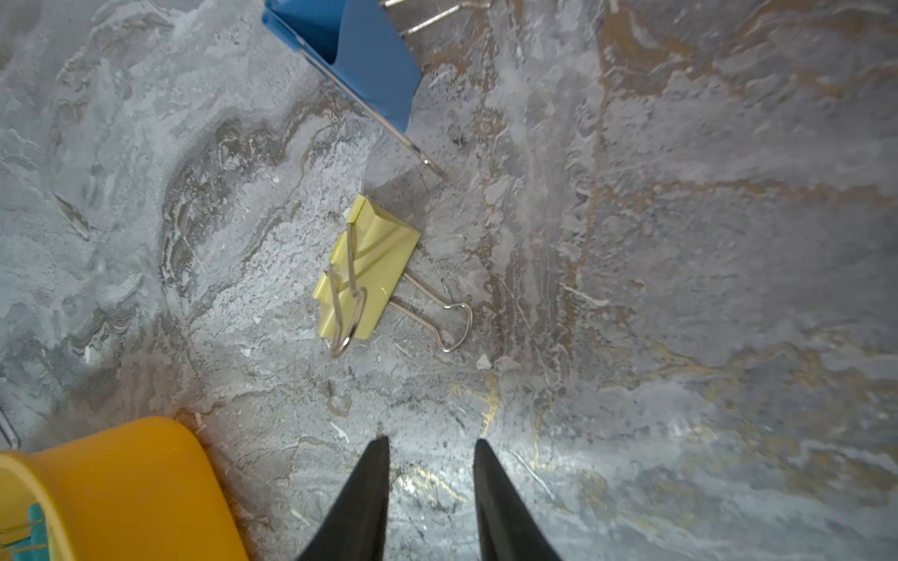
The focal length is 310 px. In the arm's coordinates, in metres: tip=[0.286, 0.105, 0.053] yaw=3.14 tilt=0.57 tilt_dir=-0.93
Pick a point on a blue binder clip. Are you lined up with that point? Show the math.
Blue binder clip: at (344, 33)
Going straight down, the gripper lands at: (467, 403)
Offset right in the image ≈ -0.023 m
Offset up in the image ≈ 0.115 m
Image right, in the arm's axes = (cos(yaw), sin(yaw)) = (cos(3.14), sin(3.14)) = (-1.000, 0.002)
Image up, in the arm's axes = (-sin(yaw), cos(yaw)) = (-0.002, -1.000)
Move = offset right × image right + offset up × image up = -0.023 × (-1.000, 0.002) + 0.115 × (-0.002, -1.000) = (0.023, -0.115) m
Target = tip + move = (0.286, 0.105) + (0.023, -0.115) = (0.309, -0.010) m
Length of the move = √(0.023² + (-0.115)²) = 0.117 m
Lined up (within 0.02 m)? 0.117 ≥ 0.02, so no
